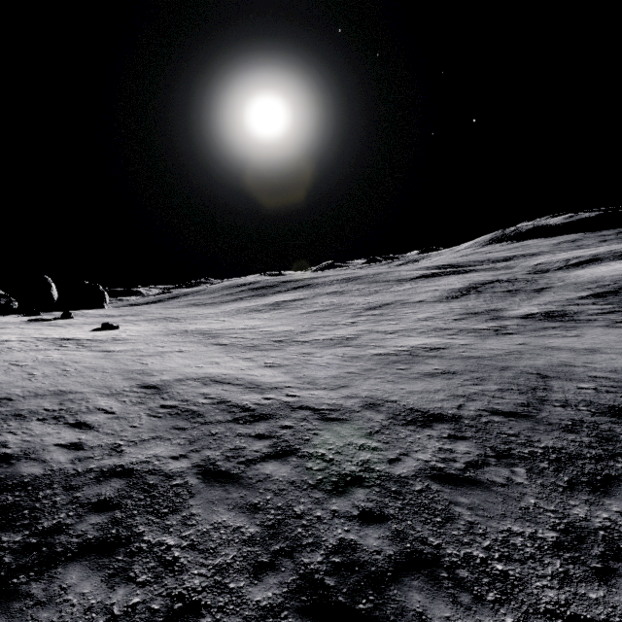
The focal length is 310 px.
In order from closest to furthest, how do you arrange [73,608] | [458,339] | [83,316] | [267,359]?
[73,608] < [267,359] < [458,339] < [83,316]

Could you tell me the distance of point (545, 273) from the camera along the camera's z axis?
44.4 metres

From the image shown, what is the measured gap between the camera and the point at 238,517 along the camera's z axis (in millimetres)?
6703

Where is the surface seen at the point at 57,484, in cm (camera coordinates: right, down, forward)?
(-607, 416, 746)

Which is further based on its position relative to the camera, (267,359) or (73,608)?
(267,359)

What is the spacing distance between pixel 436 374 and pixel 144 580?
40.0 feet

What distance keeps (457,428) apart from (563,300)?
24.6 metres

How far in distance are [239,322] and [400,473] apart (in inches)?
1139

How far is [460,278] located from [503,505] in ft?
156

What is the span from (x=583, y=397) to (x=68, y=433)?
1700 cm

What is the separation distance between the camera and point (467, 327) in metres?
21.5

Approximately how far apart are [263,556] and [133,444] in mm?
5429

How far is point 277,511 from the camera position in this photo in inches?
268

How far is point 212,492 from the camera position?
7402mm

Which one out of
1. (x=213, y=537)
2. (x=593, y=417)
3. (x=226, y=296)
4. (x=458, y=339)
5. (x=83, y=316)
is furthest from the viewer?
(x=226, y=296)

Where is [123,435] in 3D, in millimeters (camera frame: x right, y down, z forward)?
(-5720, 3818, 9508)

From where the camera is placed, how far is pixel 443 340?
19016 mm

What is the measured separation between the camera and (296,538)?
6180mm

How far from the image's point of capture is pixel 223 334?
1025 inches

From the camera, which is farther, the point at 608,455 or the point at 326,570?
the point at 608,455

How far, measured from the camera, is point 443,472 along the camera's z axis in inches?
306

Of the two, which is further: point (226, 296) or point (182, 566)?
point (226, 296)

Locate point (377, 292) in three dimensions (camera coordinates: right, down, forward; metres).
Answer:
(10.43, -2.97, 48.72)
